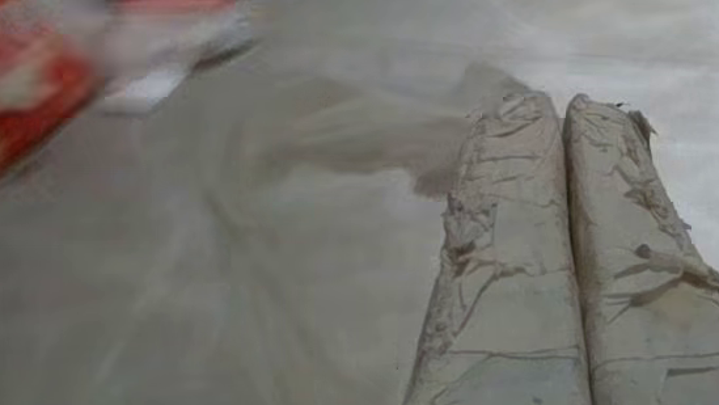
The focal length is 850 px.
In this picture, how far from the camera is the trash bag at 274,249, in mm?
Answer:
Roughly 1041 millimeters.
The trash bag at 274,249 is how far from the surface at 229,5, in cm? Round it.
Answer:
Best guess: 48 centimeters.
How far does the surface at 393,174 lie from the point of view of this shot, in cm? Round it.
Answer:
I'd say 110 centimeters.
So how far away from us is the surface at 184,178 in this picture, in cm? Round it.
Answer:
Roughly 115 centimeters.
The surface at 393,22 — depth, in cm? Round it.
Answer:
Roughly 134 centimeters from the viewpoint.
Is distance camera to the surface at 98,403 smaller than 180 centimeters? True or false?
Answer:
true
